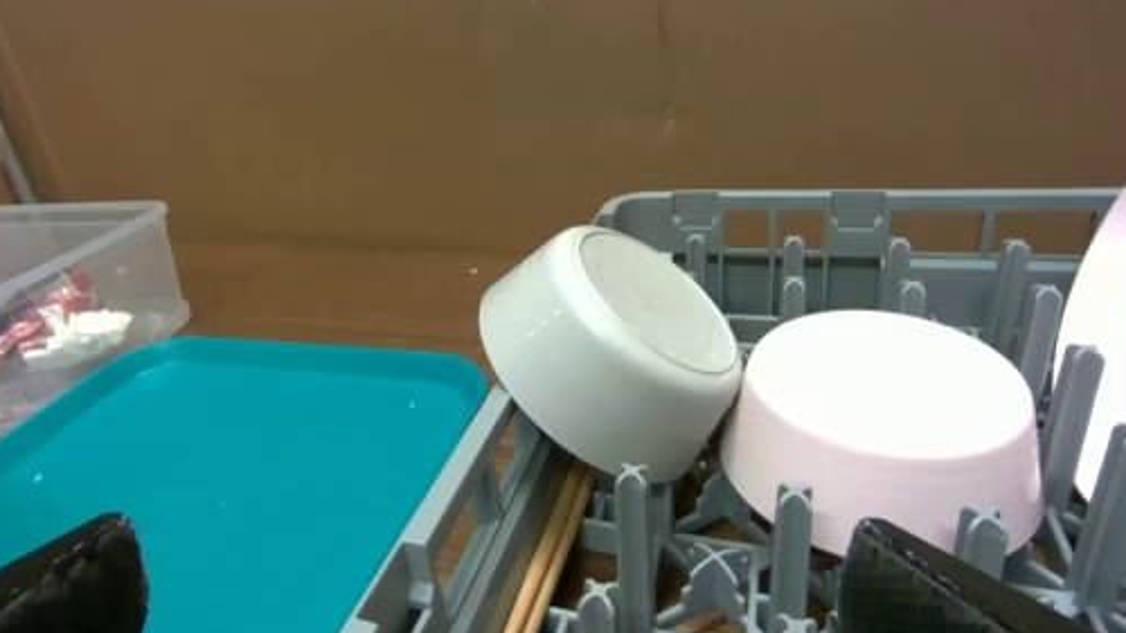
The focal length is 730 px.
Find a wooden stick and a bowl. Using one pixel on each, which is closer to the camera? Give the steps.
Wooden stick: at (543, 550), depth ~ 29.9 cm
Bowl: at (609, 339), depth ~ 26.7 cm
Depths: 26.7 < 29.9
Closer to the camera: bowl
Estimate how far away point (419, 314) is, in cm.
59.2
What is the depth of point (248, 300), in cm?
66.7
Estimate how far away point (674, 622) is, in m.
0.281
